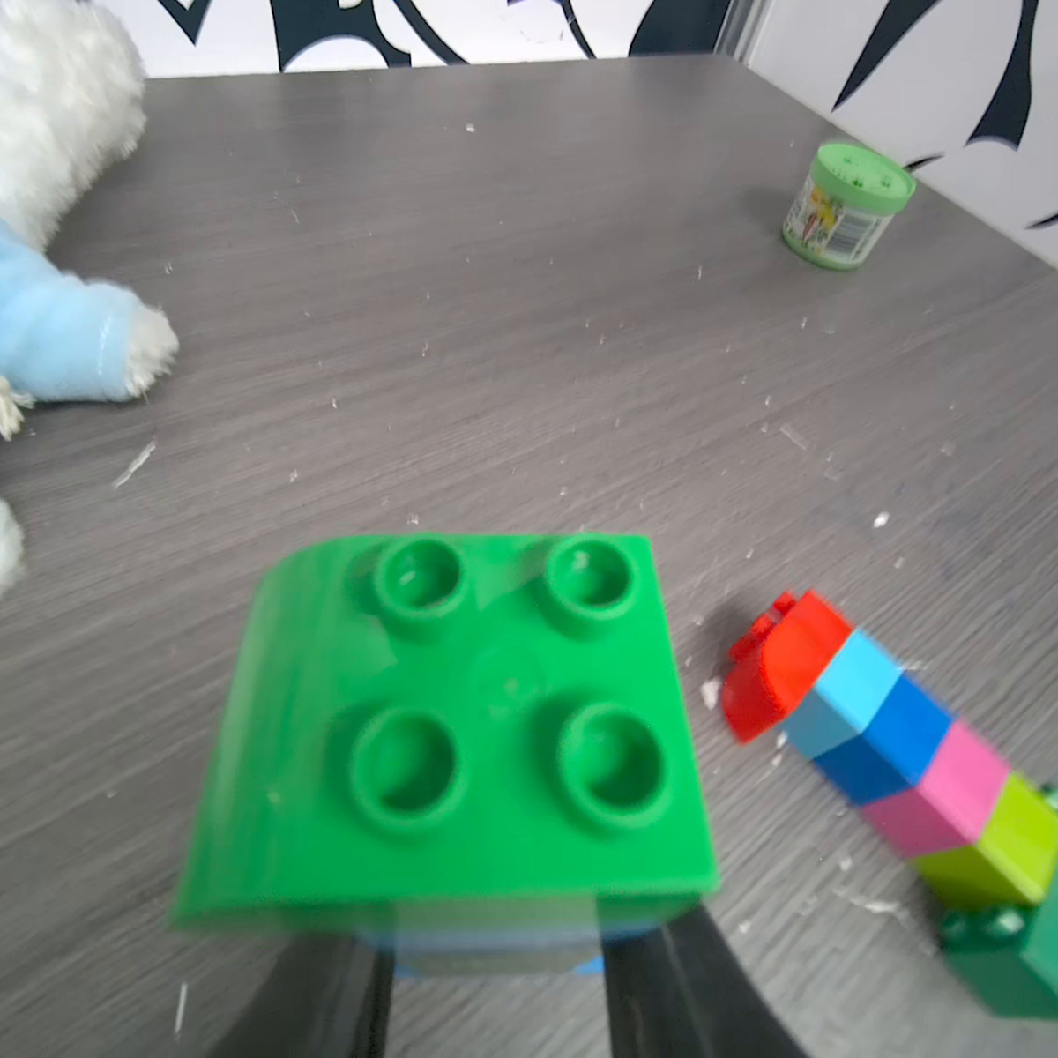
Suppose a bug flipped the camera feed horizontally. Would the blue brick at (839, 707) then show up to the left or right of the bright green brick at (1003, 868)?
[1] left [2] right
[2] right
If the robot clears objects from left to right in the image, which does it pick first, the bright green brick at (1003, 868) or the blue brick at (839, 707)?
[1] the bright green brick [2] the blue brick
[2] the blue brick
